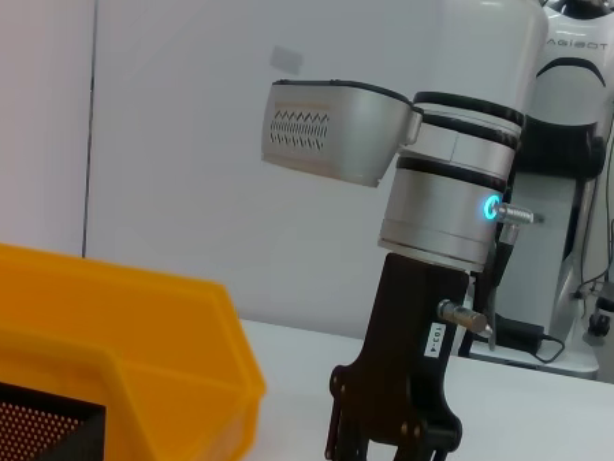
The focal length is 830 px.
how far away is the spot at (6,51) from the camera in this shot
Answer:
69.4 cm
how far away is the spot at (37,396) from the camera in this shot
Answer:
35.3 cm
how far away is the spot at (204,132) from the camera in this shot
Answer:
83.4 cm
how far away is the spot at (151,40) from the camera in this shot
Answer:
82.7 cm
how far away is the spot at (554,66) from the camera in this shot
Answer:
224.1 cm
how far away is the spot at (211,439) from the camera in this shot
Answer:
43.5 cm
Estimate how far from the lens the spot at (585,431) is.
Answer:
65.7 cm
